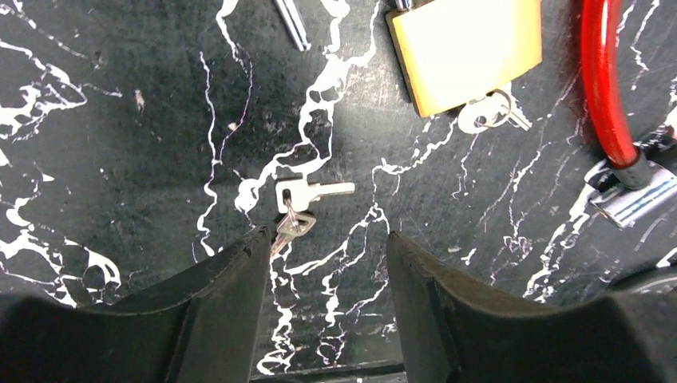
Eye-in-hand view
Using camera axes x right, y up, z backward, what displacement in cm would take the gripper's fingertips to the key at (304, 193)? (-1.2, 1.8, -2.9)
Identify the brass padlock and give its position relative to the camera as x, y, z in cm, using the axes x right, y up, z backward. (5.2, 5.9, -13.2)
